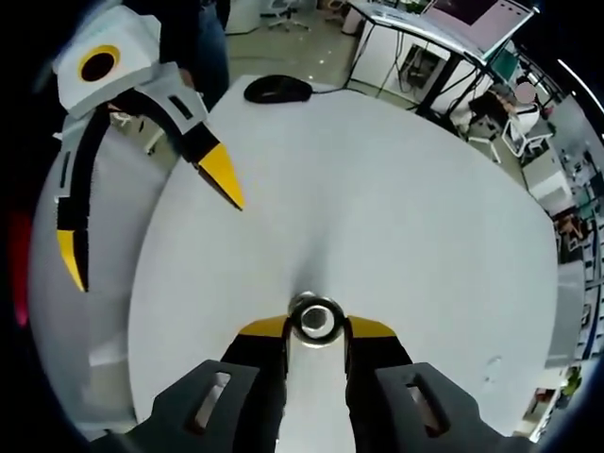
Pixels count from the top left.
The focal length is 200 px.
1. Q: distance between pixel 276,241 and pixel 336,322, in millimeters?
118 millimeters
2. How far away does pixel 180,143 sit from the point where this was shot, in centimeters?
10.6 centimeters
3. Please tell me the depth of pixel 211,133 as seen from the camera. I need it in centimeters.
11.6 centimeters
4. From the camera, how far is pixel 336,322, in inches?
4.8 inches
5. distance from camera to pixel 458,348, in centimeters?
19.4 centimeters
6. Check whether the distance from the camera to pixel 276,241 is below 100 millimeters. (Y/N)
N
